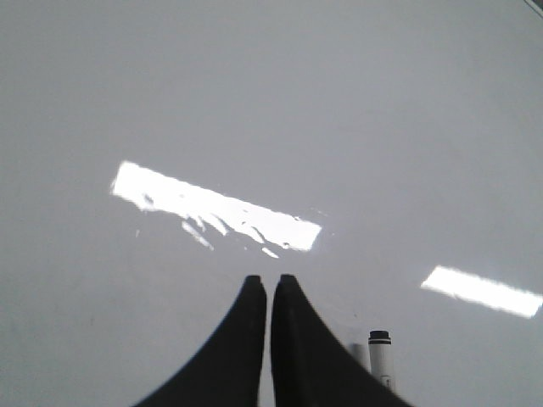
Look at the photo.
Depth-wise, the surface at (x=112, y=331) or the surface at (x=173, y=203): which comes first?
surface at (x=112, y=331)

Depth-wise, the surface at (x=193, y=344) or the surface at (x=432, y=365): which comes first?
surface at (x=193, y=344)

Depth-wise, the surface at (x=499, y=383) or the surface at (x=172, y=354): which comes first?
surface at (x=172, y=354)

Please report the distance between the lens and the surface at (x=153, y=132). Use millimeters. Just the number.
275

